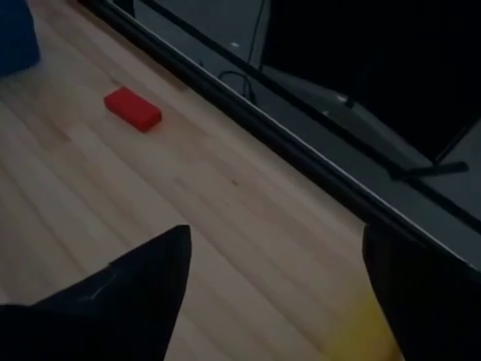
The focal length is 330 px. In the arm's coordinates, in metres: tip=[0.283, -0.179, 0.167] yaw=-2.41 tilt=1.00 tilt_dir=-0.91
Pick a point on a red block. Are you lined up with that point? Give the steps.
Red block: at (126, 104)
Where the gripper would land if lowered straight down: (236, 340)
Error right in the picture ~ -0.131 m
Error up in the picture ~ 0.233 m
Picture right, in the arm's axes = (cos(yaw), sin(yaw)) = (cos(-2.41), sin(-2.41)) = (-0.744, -0.668)
Picture up, in the arm's axes = (-sin(yaw), cos(yaw)) = (0.668, -0.744)
Move = error right * picture right + error up * picture up = -0.131 * (-0.744, -0.668) + 0.233 * (0.668, -0.744) = (0.253, -0.086) m
New position = tip + move = (0.283, -0.179) + (0.253, -0.086) = (0.536, -0.265) m
Length of the move = sqrt(0.253**2 + (-0.086)**2) = 0.267 m
Lined up (within 0.02 m)? 0.267 >= 0.02, so no
